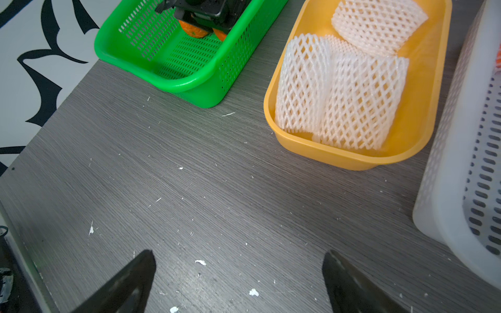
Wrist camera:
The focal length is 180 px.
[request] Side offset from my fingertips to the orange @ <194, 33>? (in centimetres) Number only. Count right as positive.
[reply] -10.0
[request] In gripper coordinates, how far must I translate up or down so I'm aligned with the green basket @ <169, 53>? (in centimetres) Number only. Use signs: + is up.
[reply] 10.7
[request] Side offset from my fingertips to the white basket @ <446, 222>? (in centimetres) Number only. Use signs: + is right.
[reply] 12.4
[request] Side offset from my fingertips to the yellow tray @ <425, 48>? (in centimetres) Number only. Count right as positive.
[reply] 21.5
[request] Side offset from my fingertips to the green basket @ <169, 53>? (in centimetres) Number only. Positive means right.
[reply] -16.1
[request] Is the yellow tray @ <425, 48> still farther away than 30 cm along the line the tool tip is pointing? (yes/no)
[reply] No.
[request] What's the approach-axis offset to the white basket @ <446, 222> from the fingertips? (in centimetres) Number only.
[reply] 1.7
